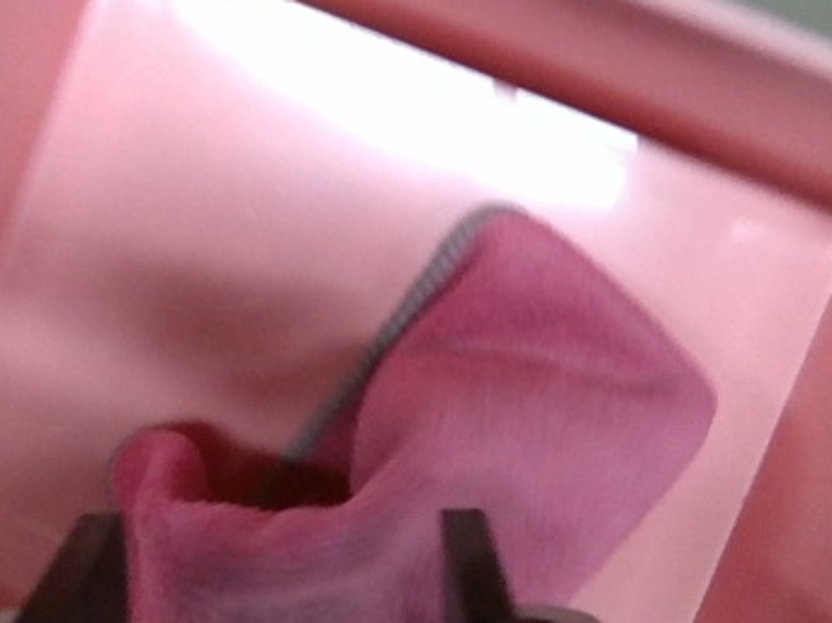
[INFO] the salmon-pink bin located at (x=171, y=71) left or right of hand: Left
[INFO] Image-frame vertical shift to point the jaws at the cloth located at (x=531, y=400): Up
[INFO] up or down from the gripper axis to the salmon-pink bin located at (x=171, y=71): Up
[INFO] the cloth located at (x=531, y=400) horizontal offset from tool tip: 5 cm to the right
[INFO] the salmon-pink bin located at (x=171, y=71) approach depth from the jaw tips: 10 cm
